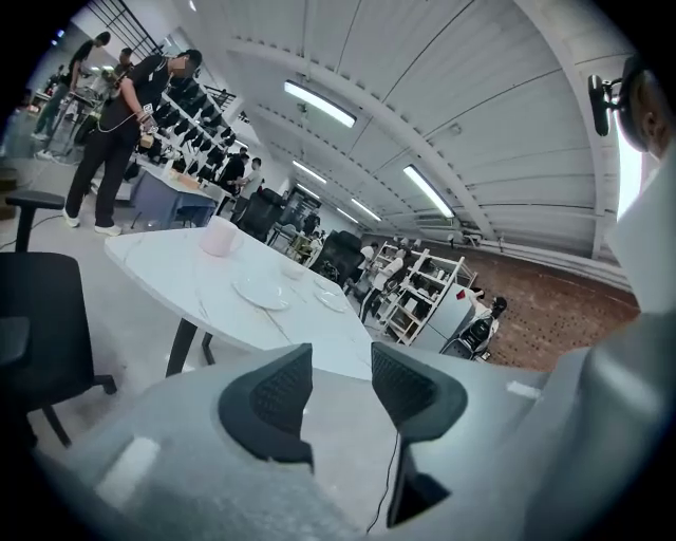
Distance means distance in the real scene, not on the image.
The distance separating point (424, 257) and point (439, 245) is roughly 3.1 ft.
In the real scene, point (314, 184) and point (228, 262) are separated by 16.3 ft, point to point.
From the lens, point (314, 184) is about 15.3 ft away.
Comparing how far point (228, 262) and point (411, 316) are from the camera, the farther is point (411, 316).
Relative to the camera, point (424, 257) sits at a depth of 11.1 ft.
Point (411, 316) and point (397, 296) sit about 2.3 ft from each other.
